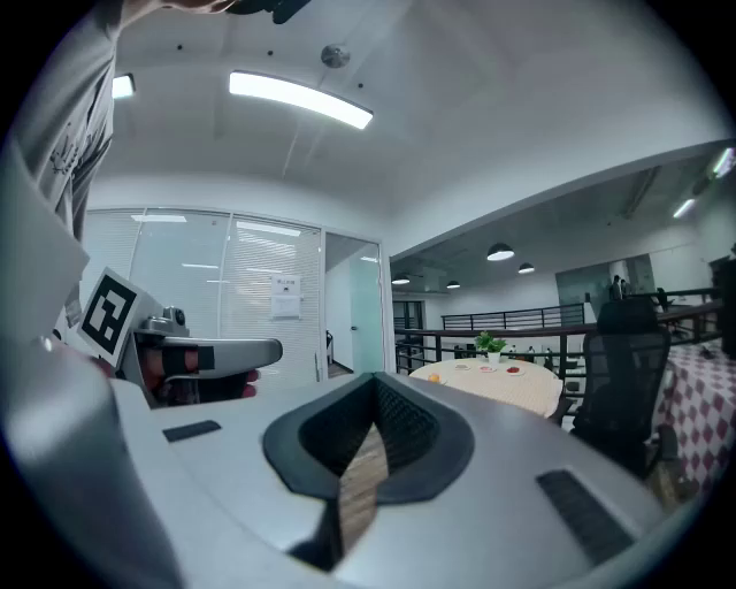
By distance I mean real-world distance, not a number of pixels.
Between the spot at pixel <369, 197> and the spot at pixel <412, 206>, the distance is 0.79m.
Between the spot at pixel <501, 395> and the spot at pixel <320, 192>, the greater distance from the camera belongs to the spot at pixel <320, 192>.
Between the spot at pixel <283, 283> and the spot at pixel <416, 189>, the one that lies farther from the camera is the spot at pixel <416, 189>.
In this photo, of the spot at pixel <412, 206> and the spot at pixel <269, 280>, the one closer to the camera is the spot at pixel <269, 280>.
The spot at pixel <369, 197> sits 2.79m from the camera.
